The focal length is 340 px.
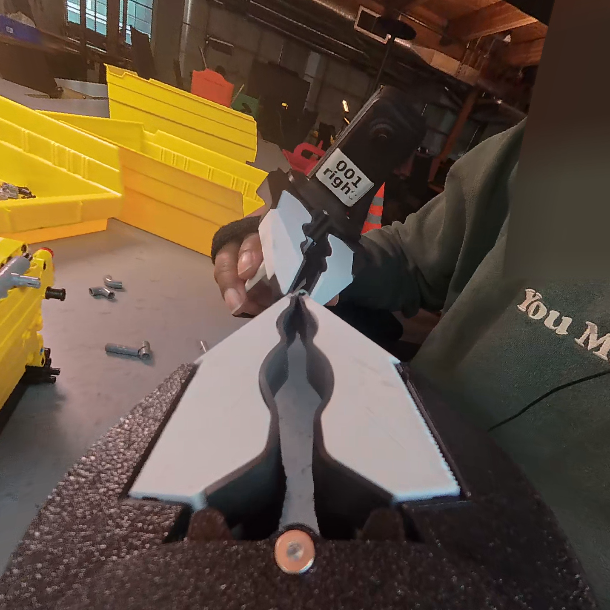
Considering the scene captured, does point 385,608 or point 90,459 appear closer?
point 385,608

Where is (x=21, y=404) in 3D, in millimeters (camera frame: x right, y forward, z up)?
(-176, 208, -63)

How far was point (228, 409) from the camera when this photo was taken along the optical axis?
0.080 m

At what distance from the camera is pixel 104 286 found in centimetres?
34.7

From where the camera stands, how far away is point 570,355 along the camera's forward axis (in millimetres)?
215

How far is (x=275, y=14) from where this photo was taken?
207.12 inches

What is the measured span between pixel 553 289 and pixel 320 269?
0.561 feet

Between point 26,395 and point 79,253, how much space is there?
21.9 cm

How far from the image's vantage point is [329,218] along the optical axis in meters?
0.252

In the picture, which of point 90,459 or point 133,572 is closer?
point 133,572

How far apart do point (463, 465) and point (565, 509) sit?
0.185m

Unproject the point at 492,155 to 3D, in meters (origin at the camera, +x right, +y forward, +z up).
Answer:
(0.187, 0.358, 0.146)

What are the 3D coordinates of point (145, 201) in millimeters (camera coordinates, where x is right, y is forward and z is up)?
(-213, 471, 133)

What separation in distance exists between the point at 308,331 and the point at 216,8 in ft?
21.167

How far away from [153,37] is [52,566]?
6032 millimetres

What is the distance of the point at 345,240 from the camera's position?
0.260 metres

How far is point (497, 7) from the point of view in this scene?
4562 millimetres

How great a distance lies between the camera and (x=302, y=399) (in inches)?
11.59

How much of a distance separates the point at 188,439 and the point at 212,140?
30.63 inches

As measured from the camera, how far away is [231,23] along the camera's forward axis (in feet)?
16.858
